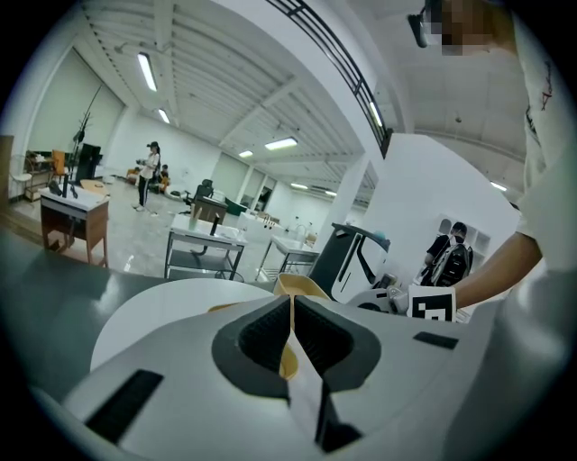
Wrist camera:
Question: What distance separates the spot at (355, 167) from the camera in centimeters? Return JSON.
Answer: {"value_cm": 204}

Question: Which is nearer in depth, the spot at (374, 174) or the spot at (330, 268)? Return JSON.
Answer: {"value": "spot at (330, 268)"}

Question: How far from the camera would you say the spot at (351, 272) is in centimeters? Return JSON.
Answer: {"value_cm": 134}

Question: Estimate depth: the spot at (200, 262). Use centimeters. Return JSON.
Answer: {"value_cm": 120}

